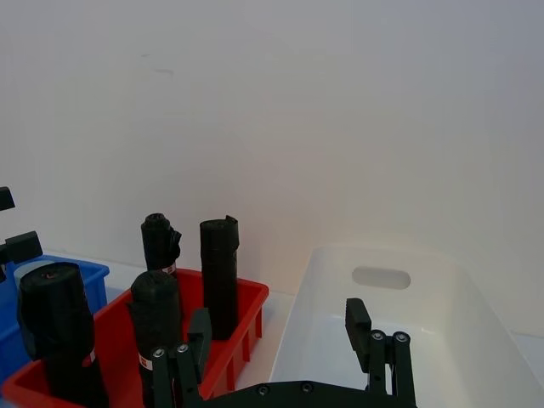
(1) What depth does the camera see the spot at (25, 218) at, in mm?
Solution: 695 mm.
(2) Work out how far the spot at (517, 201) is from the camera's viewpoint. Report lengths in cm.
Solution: 42.3 cm.
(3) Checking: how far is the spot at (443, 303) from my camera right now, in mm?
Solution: 441 mm.
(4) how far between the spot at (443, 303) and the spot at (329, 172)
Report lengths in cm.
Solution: 23.2 cm.
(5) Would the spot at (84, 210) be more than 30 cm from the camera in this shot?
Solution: Yep.
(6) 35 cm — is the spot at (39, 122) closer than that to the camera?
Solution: Nope.
